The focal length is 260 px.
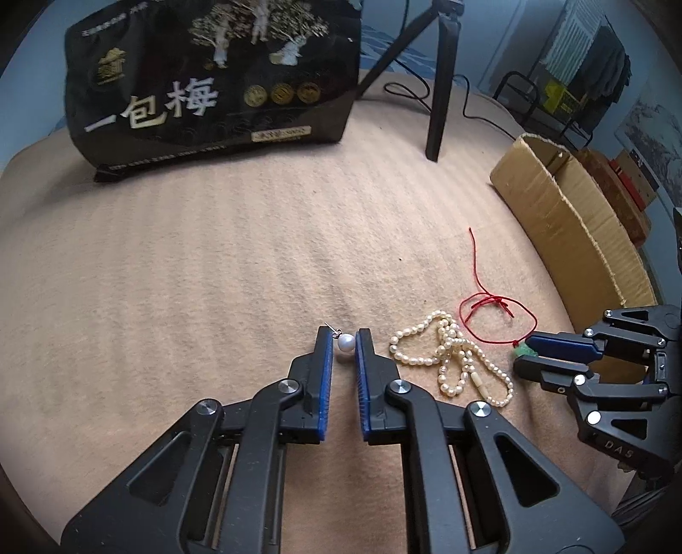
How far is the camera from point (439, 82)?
19.4 cm

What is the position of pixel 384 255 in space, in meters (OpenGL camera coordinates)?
(0.026, 0.008, -0.160)

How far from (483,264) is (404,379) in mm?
106

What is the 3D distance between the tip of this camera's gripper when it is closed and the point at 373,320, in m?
0.020

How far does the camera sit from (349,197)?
0.179 metres

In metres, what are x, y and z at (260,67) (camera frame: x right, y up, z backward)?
(-0.057, 0.143, -0.138)

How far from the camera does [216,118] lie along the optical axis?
154 millimetres

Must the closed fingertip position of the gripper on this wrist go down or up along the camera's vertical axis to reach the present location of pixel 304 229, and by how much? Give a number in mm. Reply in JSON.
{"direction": "up", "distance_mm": 59}

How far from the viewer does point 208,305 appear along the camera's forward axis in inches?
4.87

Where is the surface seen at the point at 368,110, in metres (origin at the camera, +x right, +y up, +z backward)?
(0.030, 0.183, -0.262)

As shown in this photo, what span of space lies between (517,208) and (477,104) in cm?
34.1

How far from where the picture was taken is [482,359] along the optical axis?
13.5cm

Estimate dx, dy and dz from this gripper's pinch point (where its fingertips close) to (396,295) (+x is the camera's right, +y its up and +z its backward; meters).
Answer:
(0.031, 0.020, -0.017)

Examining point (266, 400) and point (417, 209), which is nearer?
point (266, 400)

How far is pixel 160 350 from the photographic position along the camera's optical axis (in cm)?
10.6

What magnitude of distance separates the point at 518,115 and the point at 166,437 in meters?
2.409

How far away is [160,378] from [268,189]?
135mm

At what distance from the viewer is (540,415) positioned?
0.122 metres

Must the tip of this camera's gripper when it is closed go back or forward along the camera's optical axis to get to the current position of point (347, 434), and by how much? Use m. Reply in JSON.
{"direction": "back", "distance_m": 0.025}

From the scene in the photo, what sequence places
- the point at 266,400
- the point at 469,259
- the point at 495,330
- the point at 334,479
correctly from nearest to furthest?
the point at 266,400
the point at 334,479
the point at 495,330
the point at 469,259

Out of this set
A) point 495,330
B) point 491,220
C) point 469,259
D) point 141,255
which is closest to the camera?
point 141,255

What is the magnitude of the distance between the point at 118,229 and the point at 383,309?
18.4 cm

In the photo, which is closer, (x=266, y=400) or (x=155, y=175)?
(x=266, y=400)

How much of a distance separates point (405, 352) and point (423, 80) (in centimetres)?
47.0

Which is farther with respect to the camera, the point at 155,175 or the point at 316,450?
the point at 155,175

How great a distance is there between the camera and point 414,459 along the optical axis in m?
0.051

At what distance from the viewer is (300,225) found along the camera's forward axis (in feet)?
0.523
